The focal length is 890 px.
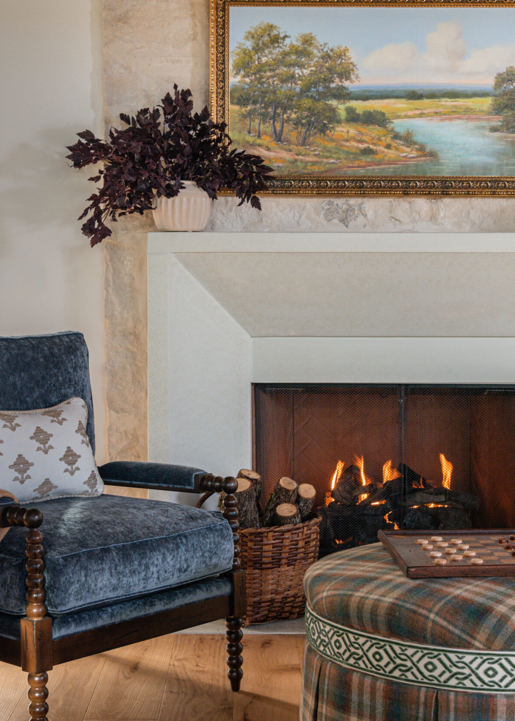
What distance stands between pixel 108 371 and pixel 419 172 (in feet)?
4.69

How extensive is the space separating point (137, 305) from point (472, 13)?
5.62ft

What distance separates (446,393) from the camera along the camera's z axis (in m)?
3.49

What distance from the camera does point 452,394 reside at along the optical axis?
137 inches

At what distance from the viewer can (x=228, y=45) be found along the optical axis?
132 inches

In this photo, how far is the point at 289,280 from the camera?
330 cm

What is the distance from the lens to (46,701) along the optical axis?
229 cm

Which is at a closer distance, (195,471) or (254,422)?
(195,471)

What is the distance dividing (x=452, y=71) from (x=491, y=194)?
0.50m

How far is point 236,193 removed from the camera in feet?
10.6

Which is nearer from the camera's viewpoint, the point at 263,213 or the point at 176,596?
the point at 176,596

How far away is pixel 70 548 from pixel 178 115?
62.2 inches

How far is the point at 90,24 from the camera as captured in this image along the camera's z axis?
3.43 meters

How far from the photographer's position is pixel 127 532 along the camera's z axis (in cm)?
234

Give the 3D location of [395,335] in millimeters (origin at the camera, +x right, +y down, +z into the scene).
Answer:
(527, -96, 3410)

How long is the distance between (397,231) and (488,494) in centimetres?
109

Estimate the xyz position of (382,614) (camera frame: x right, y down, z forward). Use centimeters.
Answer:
(26, 52, 187)

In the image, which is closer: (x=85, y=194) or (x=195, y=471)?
(x=195, y=471)

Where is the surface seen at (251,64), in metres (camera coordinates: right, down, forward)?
(-0.02, -1.14, 3.38)

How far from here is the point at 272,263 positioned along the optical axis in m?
3.27

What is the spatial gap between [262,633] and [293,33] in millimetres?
2210
